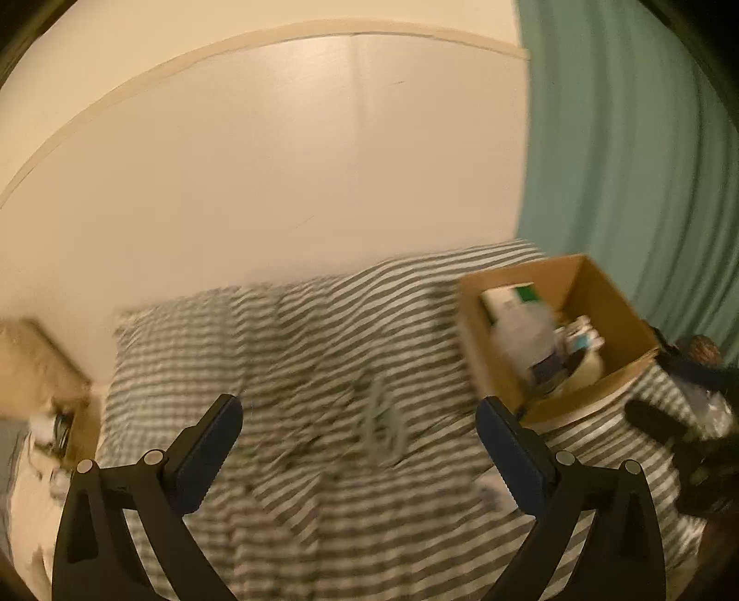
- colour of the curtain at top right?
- blue-green, like teal
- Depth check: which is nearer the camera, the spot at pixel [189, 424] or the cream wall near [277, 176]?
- The spot at pixel [189, 424].
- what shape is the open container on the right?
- It's a rectangular box with an open top.
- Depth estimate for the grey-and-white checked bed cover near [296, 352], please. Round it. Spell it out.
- Forty-two centimetres.
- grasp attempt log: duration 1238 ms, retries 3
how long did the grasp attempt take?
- 1238 ms
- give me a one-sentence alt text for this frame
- A wrist-camera view of two dark gripper fingers over a rumpled patterned cloth, with an open box of items to the right.
